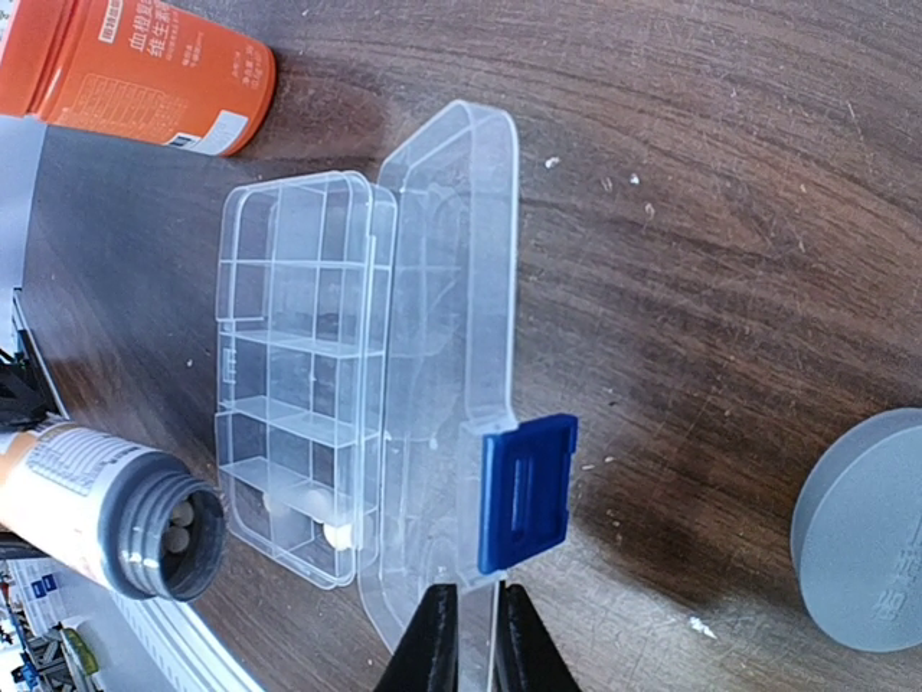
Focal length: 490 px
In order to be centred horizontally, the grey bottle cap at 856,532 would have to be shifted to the left.
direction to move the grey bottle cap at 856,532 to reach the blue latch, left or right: left
